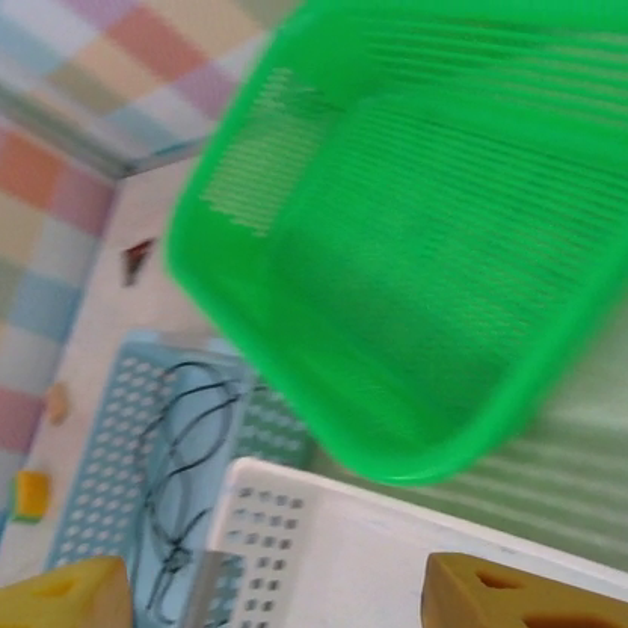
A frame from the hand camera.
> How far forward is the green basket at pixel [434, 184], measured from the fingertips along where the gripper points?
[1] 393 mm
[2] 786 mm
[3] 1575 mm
1
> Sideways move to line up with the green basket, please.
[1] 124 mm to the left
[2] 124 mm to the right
2
